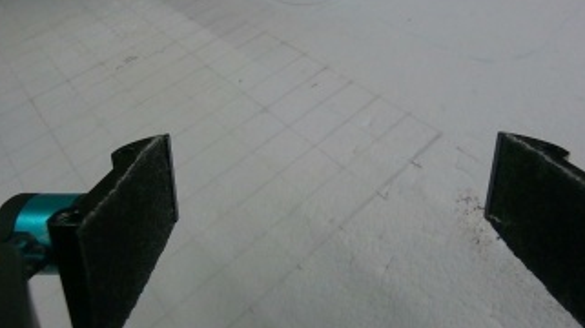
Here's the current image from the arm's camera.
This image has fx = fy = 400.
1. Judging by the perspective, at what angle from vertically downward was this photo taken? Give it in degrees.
39 degrees
